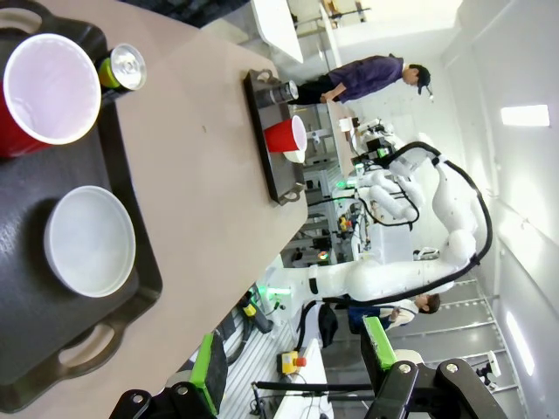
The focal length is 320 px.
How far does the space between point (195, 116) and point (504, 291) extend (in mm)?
4249

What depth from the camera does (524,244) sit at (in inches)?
108.79

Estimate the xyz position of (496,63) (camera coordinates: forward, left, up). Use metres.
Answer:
(2.745, -2.630, 1.799)

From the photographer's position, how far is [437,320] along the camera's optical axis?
141.86 inches

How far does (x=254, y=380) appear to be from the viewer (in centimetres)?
100.4

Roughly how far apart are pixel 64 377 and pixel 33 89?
1.008 ft

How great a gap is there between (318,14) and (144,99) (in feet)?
13.685

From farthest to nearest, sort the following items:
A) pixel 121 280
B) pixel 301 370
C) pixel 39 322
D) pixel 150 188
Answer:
pixel 301 370 → pixel 150 188 → pixel 121 280 → pixel 39 322

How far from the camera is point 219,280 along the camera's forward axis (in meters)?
0.678

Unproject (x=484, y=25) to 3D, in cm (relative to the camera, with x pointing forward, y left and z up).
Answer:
(272.1, -257.2, 231.6)

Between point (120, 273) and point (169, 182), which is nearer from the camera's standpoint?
point (120, 273)

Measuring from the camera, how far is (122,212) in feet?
1.148

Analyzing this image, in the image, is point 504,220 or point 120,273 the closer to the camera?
point 120,273

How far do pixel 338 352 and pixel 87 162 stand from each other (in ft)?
9.512

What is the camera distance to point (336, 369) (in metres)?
2.638

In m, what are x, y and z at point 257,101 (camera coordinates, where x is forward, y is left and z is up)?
(0.920, 0.047, 0.349)

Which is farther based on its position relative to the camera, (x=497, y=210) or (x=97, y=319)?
(x=497, y=210)

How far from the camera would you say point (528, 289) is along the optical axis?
2694mm

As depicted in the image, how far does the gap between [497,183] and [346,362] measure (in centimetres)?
285.9

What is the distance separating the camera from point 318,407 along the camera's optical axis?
1.309 metres

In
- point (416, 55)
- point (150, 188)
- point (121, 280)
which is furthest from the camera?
point (416, 55)

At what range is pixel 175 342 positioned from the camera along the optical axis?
50.5cm

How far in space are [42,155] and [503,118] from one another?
4081 millimetres
